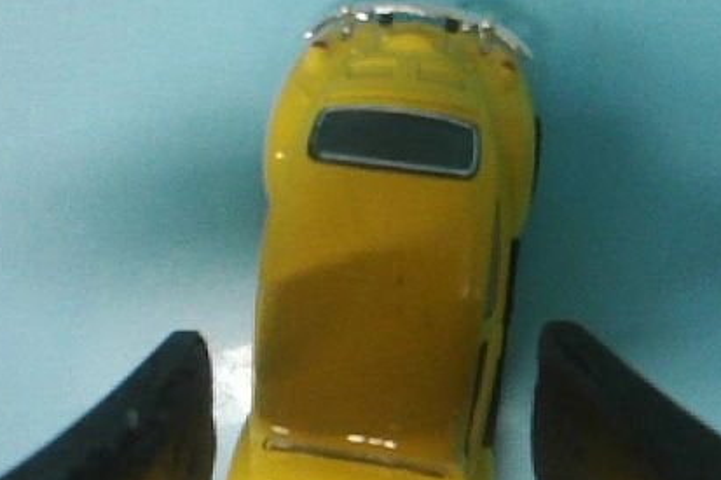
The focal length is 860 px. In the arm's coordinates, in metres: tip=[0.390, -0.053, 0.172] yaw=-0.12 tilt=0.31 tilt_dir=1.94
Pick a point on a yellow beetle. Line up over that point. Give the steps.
Yellow beetle: at (393, 393)
Spot straight below the gripper: (373, 399)
Gap right in the image: about 0.003 m
Gap up in the image: about 0.001 m
Image right, in the arm's axes = (cos(yaw), sin(yaw)) = (cos(-0.12), sin(-0.12)) = (0.993, -0.120)
Image up, in the arm's axes = (-sin(yaw), cos(yaw)) = (0.120, 0.993)
Move = gap right * image right + gap up * image up = 0.003 * (0.993, -0.120) + 0.001 * (0.120, 0.993) = (0.003, 0.001) m
Target = tip + move = (0.390, -0.053) + (0.003, 0.001) = (0.393, -0.052) m
Distance to move = sqrt(0.003^2 + 0.001^2) = 0.003 m
Lined up before the move (within 0.02 m)? 0.003 < 0.02, so yes
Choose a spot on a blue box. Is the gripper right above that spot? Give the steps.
Blue box: at (16, 65)
Spot straight below the gripper: (373, 399)
Gap right in the image: about -0.076 m
Gap up in the image: about 0.049 m
Image right, in the arm's axes = (cos(yaw), sin(yaw)) = (cos(-0.12), sin(-0.12)) = (0.993, -0.120)
Image up, in the arm's axes = (-sin(yaw), cos(yaw)) = (0.120, 0.993)
Move = gap right * image right + gap up * image up = -0.076 * (0.993, -0.120) + 0.049 * (0.120, 0.993) = (-0.070, 0.058) m
Target = tip + move = (0.390, -0.053) + (-0.070, 0.058) = (0.320, 0.005) m
Distance to move = sqrt((-0.070)^2 + 0.058^2) = 0.091 m
Lined up (within 0.02 m)? 0.091 >= 0.02, so no
